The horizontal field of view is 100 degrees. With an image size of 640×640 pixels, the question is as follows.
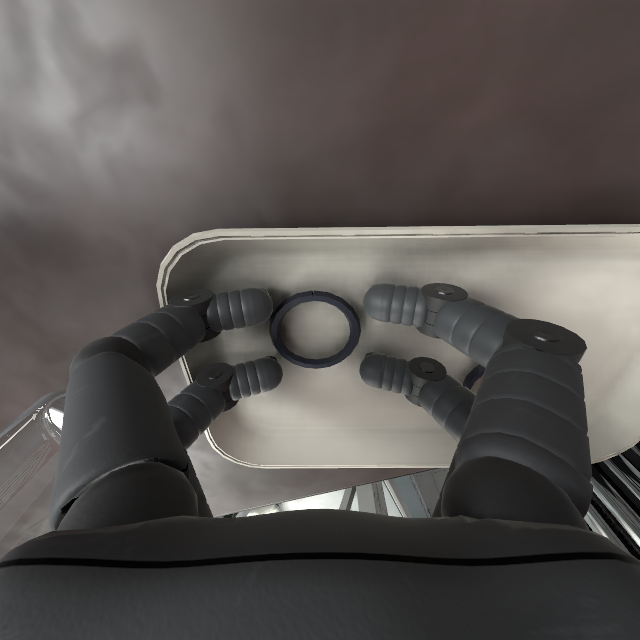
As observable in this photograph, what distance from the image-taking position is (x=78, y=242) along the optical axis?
11.0cm

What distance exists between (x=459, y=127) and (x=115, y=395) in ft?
0.414

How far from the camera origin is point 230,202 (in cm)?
10.3

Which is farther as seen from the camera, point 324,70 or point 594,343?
point 594,343

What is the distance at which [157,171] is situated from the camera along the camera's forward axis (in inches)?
3.83

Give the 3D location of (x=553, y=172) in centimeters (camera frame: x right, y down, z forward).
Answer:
(8.5, -5.4, 9.7)

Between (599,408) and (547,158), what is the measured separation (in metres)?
0.149

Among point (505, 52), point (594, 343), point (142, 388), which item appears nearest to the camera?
point (142, 388)

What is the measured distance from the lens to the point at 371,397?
0.153 m

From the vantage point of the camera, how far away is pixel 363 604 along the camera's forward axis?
2.4 centimetres

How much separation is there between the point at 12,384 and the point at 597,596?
23.7 centimetres

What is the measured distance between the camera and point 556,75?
84 millimetres

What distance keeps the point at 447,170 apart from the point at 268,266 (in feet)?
0.253

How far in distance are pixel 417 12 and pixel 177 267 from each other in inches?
4.27

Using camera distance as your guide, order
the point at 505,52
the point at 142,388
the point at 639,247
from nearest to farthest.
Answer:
the point at 142,388 → the point at 505,52 → the point at 639,247

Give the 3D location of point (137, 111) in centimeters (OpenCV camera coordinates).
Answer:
(-6.1, -6.9, 8.8)

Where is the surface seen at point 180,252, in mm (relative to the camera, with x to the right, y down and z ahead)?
(-50, -24, 95)

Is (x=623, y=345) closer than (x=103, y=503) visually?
No

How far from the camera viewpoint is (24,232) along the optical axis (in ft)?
0.356

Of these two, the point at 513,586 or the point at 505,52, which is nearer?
the point at 513,586

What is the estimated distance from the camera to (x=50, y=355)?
0.140m

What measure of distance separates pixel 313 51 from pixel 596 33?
0.275 ft

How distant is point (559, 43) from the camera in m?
0.080
